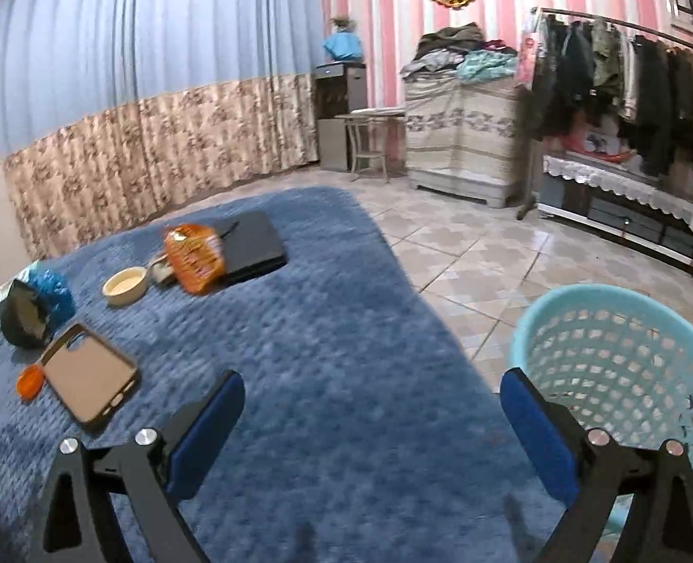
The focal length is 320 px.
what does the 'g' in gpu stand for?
graphics
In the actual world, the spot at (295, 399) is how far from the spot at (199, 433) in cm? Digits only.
12.3
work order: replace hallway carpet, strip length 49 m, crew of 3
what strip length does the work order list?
49 m
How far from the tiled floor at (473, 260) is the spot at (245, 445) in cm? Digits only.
129.9
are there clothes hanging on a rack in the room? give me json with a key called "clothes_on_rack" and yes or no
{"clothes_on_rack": "yes"}
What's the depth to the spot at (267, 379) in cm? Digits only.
20.7
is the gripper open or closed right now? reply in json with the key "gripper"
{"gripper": "open"}
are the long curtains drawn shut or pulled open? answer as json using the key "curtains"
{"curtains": "drawn shut"}
